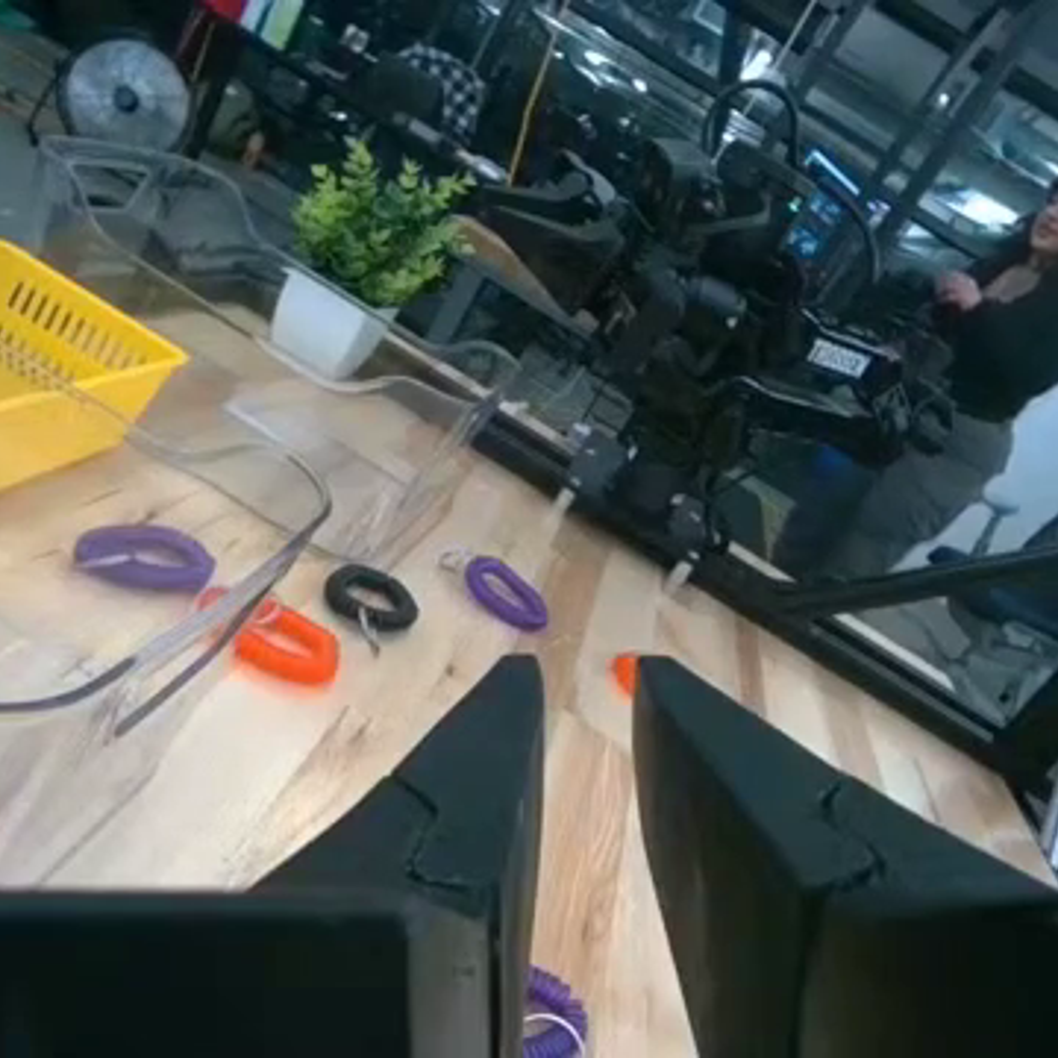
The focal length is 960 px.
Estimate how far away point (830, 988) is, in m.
0.058
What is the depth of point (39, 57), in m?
4.629
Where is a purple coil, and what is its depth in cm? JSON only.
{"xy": [548, 994], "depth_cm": 31.3}
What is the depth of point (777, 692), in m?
0.676
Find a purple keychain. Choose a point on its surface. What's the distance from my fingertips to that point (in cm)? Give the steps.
Where the fingertips would meet: pixel (594, 705), depth ≈ 11.0 cm
Purple keychain: pixel (110, 545), depth ≈ 41.0 cm
Ahead = object depth - fingertip depth = 41.0 - 11.0 = 30.0 cm
Right of the fingertips ≈ -18.1 cm
Down from the fingertips ≈ -1.6 cm
Straight-line distance = sqrt(ahead^2 + right^2 + down^2) = sqrt(30.0^2 + (-18.1)^2 + (-1.6)^2) = 35.1 cm
